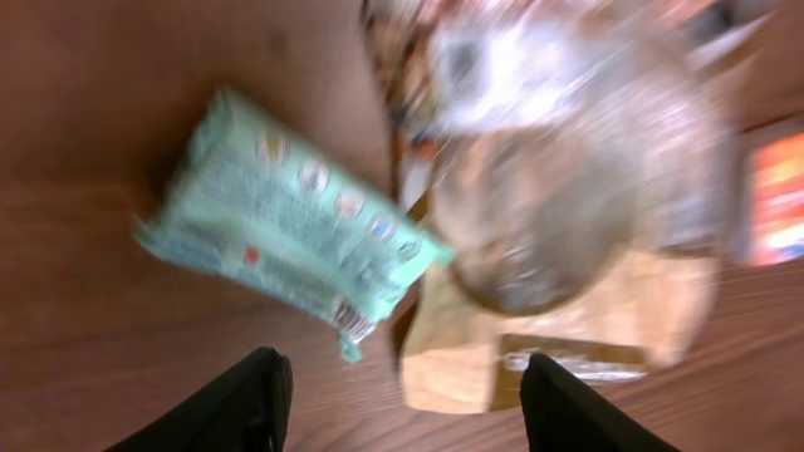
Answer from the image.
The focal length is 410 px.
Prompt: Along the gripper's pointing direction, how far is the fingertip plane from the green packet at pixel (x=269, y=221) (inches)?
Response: Roughly 3 in

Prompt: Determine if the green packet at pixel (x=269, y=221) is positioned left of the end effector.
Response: Yes

